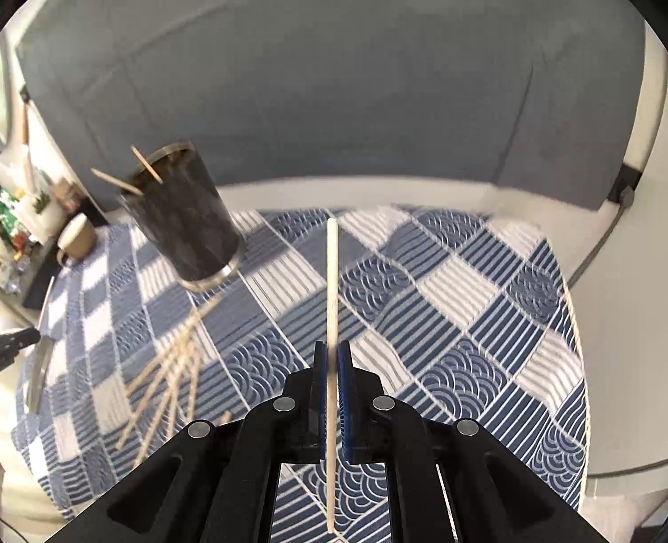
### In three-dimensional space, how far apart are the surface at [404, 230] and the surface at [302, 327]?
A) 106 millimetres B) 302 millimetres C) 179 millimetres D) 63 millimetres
C)

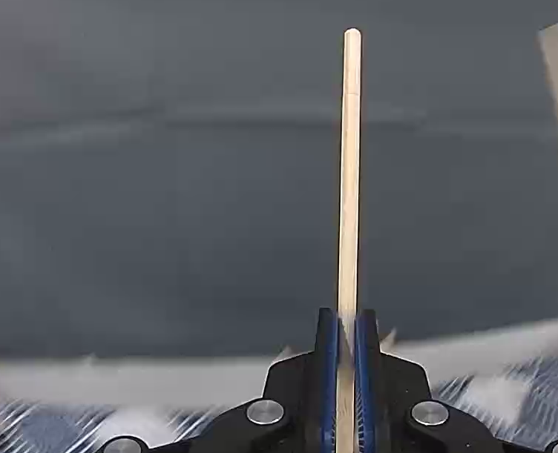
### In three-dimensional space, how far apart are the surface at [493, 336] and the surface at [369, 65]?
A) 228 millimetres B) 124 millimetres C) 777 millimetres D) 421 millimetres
D)

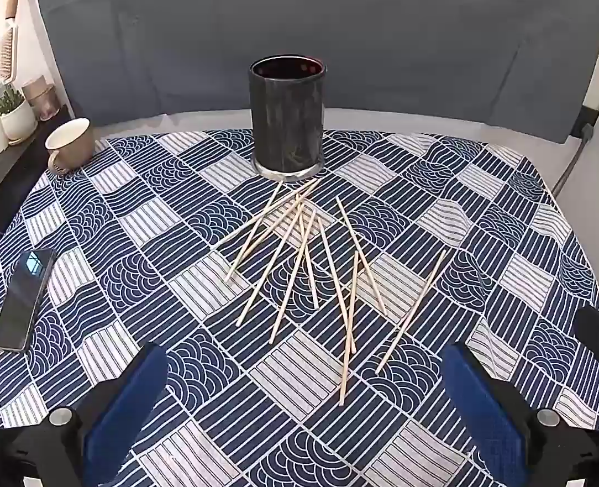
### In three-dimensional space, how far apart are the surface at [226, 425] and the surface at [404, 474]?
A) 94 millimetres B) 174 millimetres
B)

